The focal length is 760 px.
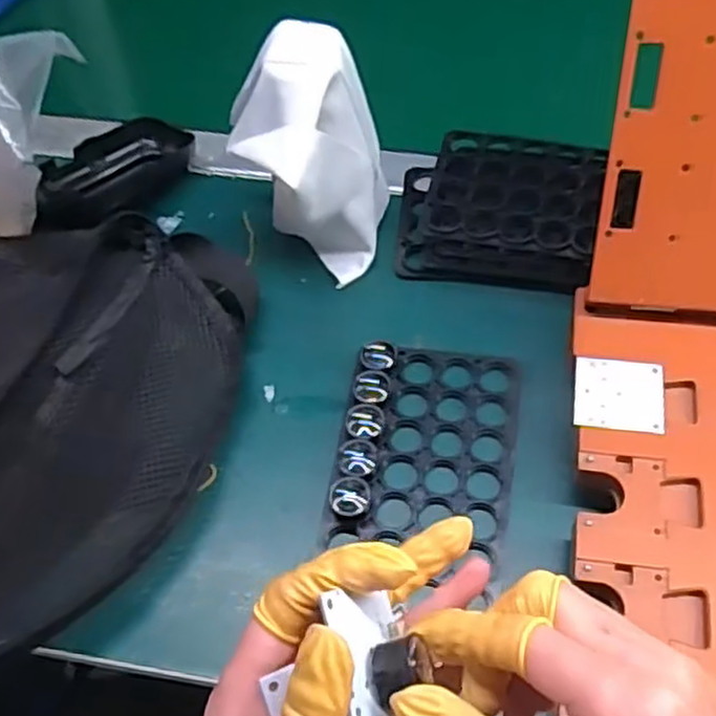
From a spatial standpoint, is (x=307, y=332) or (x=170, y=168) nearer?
(x=307, y=332)

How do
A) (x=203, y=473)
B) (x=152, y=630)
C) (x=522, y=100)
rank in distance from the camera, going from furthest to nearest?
(x=522, y=100)
(x=203, y=473)
(x=152, y=630)

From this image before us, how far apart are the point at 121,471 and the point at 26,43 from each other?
0.816 ft

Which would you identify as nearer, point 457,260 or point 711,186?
point 711,186

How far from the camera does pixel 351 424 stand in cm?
43.5

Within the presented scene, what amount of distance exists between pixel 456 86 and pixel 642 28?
0.660 meters

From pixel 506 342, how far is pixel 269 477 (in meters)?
0.167

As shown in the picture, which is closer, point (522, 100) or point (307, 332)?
point (307, 332)

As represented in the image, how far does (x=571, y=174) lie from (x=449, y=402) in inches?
7.17

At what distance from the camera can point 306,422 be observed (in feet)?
1.499

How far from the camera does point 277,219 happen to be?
515 millimetres

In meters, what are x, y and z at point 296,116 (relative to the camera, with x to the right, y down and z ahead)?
(-0.034, -0.134, 0.452)

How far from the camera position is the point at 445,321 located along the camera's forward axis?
493 millimetres

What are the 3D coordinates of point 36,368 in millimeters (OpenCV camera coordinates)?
(-183, 8, 452)

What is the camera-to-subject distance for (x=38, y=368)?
0.452 metres

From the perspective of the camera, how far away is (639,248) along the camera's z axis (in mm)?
418

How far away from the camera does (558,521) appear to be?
40.6cm

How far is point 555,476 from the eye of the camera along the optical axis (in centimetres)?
41.8

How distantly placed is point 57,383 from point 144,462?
0.068 meters

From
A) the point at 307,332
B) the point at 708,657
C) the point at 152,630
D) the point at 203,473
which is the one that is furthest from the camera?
the point at 307,332

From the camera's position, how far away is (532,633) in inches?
8.68

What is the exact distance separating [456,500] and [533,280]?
163 mm

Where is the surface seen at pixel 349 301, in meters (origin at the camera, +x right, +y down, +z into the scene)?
(-0.005, -0.035, 0.507)
